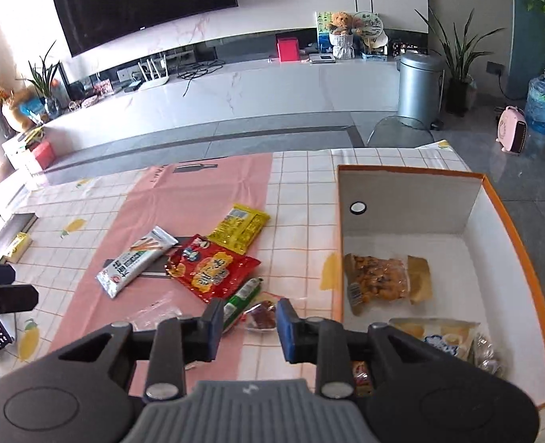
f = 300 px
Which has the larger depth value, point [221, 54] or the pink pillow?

This photo doesn't show any pink pillow.

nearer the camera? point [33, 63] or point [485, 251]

point [485, 251]

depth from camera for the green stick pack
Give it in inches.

approximately 13.9 in

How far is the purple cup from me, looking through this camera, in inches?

I can't answer that: there isn't a purple cup in the photo.

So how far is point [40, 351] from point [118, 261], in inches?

approximately 8.1 in

